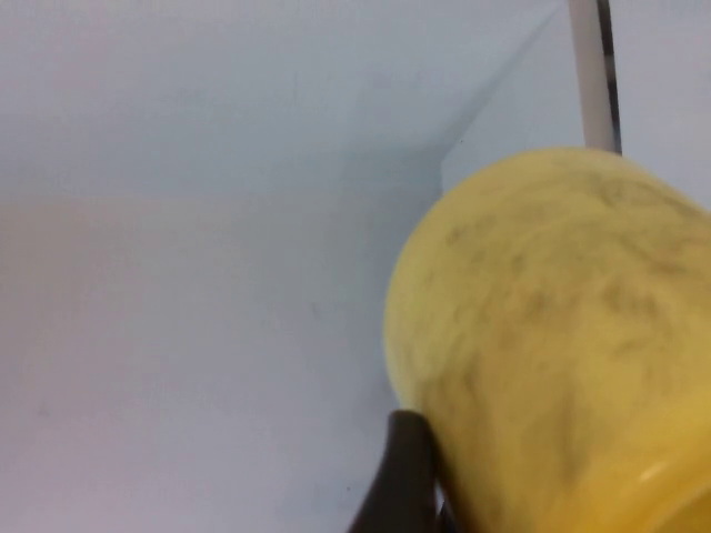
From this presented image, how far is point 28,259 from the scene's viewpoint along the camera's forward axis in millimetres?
1499

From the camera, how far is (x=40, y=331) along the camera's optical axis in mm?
1508

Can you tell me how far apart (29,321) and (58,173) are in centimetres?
38.2

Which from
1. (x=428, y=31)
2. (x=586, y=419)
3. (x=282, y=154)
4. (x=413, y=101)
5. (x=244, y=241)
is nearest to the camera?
(x=586, y=419)

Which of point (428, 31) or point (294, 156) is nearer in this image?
point (428, 31)

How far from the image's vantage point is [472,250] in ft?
0.386

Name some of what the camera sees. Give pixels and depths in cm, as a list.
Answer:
- cup (557,332): 9.4 cm

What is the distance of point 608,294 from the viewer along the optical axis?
0.310ft

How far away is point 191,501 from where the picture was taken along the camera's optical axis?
5.043 ft

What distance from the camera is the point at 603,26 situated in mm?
779

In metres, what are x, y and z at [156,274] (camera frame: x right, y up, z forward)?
(-0.445, 0.014, 1.525)

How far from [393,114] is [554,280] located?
1.039 m

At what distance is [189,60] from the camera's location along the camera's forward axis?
0.866 m

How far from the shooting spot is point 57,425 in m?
1.510

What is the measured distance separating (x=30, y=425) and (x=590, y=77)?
1.345m

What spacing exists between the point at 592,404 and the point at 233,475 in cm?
155.7

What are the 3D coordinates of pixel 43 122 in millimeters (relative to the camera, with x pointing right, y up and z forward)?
(-484, 248, 1065)

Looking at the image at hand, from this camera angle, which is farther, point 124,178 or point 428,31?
point 124,178
